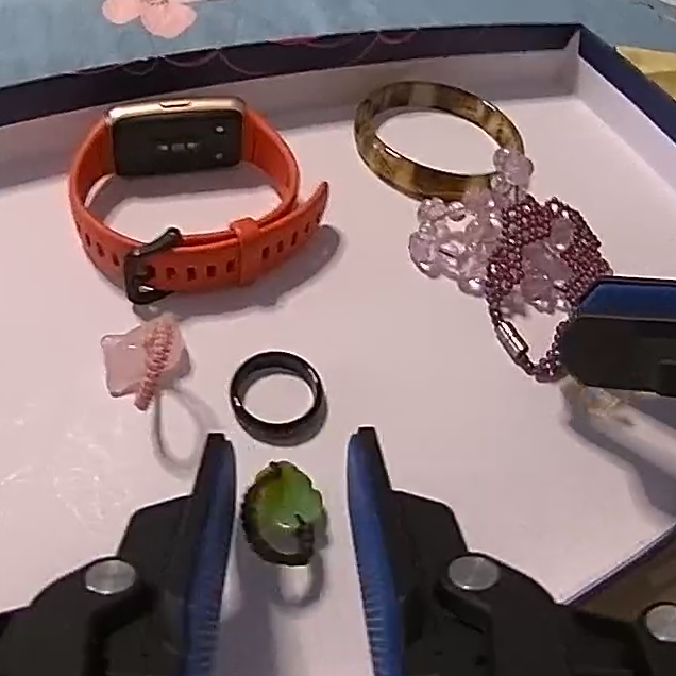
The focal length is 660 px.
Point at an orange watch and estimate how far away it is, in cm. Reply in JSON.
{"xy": [178, 134], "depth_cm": 19.3}
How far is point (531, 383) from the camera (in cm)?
16.6
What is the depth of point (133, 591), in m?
0.074
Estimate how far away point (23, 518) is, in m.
0.129
